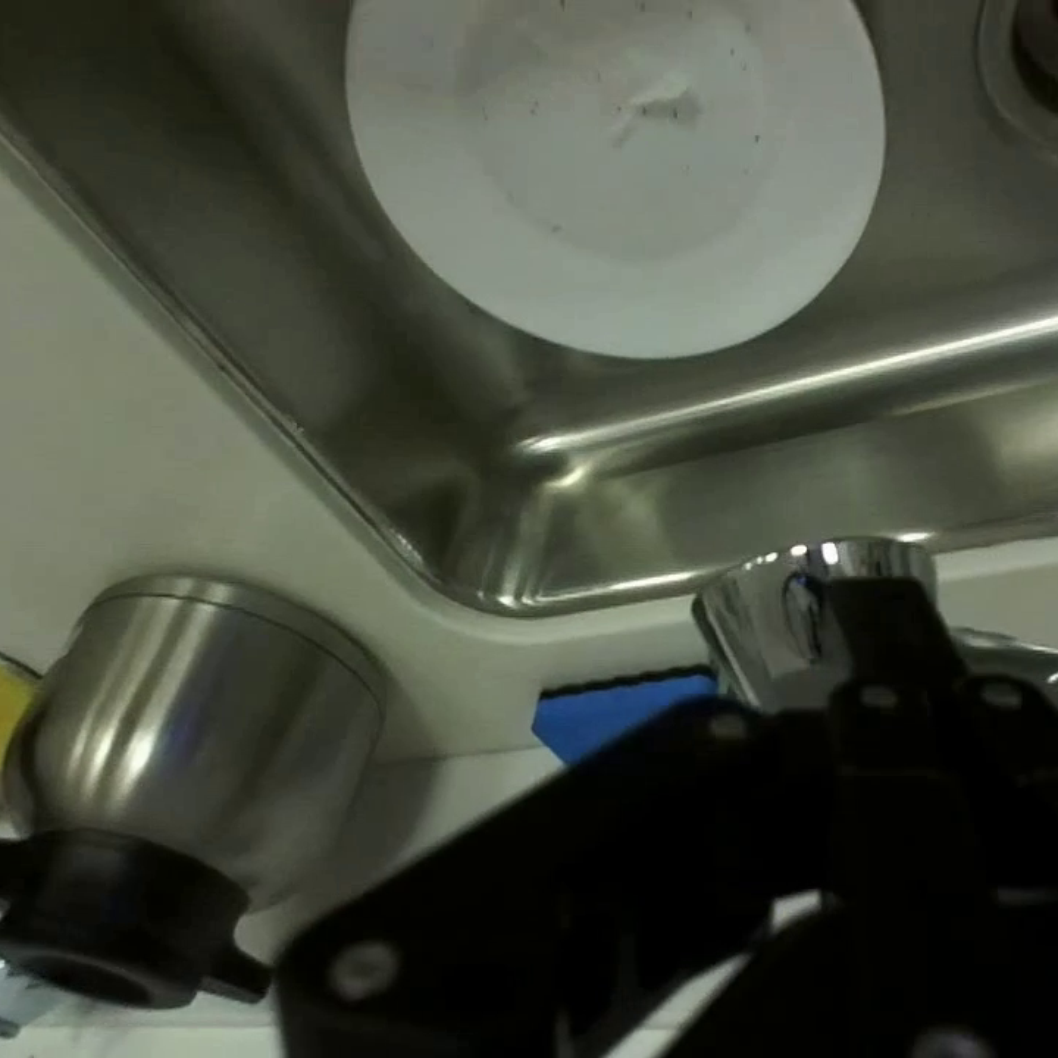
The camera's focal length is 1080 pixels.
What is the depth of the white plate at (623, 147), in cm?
48.4
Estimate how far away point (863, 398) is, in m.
0.542
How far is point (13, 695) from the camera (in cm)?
64.6
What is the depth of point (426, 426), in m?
0.562
